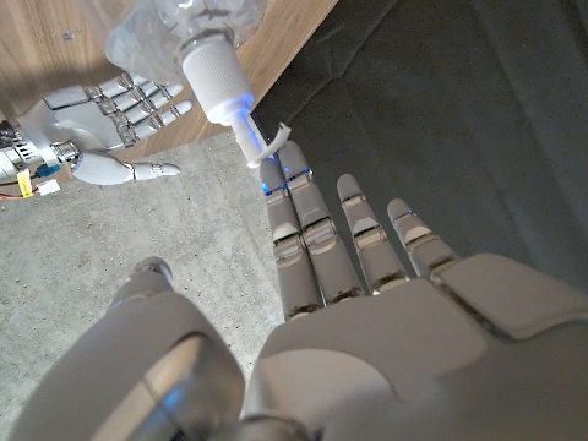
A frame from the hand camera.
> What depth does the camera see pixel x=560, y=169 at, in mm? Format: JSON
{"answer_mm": 426}
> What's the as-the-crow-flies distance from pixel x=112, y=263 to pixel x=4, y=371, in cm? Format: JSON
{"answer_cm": 30.8}
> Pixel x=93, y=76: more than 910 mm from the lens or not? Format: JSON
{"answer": false}
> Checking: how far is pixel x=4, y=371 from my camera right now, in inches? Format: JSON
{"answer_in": 27.1}
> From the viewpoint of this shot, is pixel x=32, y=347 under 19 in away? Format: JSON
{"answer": false}
